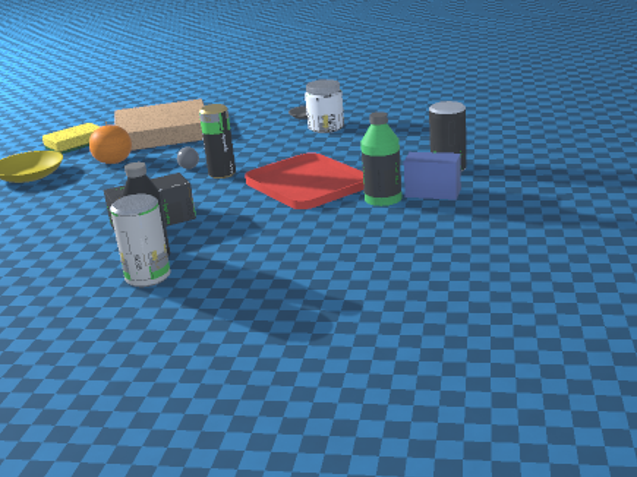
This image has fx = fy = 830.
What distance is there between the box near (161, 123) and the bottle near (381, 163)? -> 0.63 m
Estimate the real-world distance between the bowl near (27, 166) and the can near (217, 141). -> 0.44 m
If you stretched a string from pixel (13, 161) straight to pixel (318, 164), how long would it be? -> 0.63 m
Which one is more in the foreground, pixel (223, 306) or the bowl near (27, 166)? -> pixel (223, 306)
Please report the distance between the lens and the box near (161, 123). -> 1.80 m
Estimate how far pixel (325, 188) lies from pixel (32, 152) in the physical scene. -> 0.65 m
